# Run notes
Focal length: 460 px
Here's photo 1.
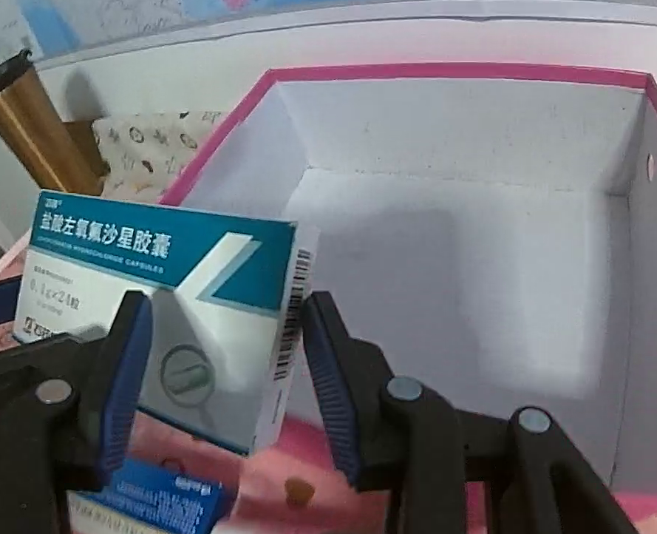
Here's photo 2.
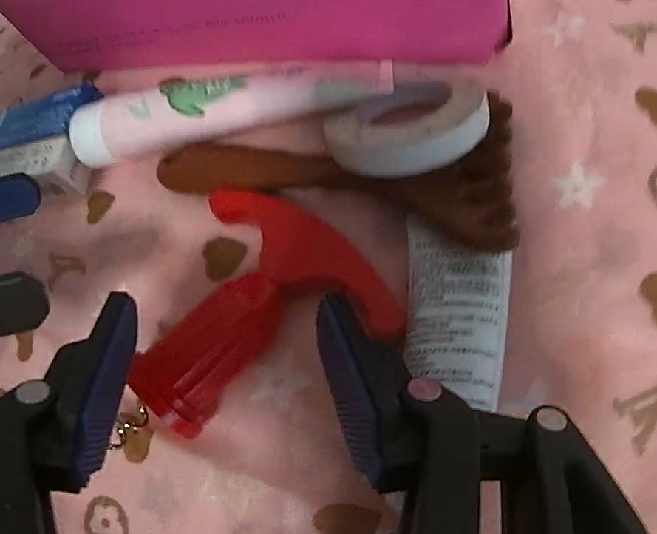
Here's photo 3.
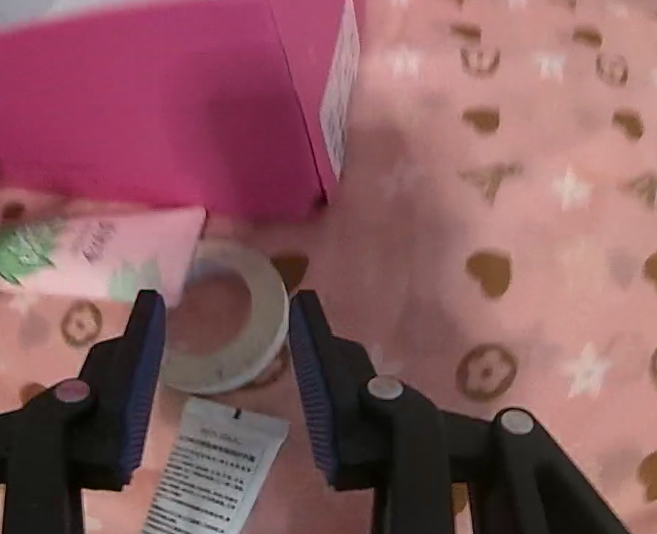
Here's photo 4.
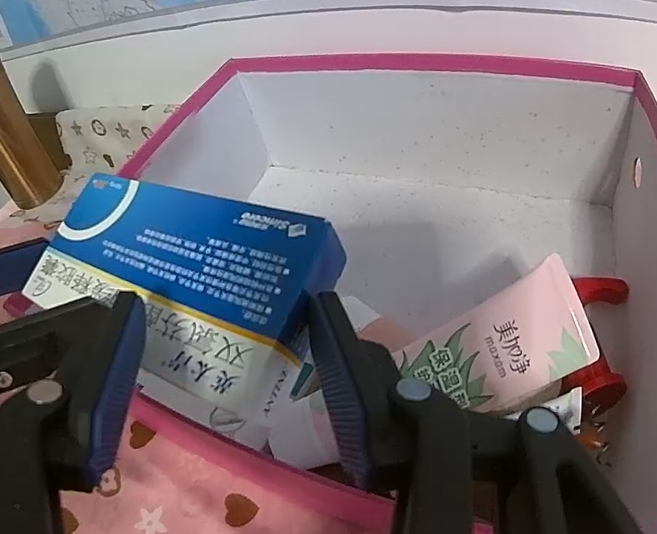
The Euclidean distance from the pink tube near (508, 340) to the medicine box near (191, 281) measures 0.130 m.
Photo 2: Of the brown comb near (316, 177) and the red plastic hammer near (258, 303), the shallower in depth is the red plastic hammer.
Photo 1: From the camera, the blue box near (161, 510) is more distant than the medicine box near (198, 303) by 0.092 m.
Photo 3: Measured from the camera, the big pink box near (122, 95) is 0.123 m away.
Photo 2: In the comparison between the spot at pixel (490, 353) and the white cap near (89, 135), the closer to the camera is the spot at pixel (490, 353).
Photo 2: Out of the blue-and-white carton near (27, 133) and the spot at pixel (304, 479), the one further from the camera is the blue-and-white carton near (27, 133).
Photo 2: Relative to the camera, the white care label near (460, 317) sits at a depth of 0.123 m.
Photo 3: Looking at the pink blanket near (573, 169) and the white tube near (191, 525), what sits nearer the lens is the white tube.
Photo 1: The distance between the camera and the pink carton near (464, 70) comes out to 0.272 m.
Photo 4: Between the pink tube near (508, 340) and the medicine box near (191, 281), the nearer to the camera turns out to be the medicine box.
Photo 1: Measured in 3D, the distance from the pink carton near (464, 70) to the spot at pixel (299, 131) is 0.158 m.
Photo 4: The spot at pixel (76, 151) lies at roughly 0.469 m from the camera.
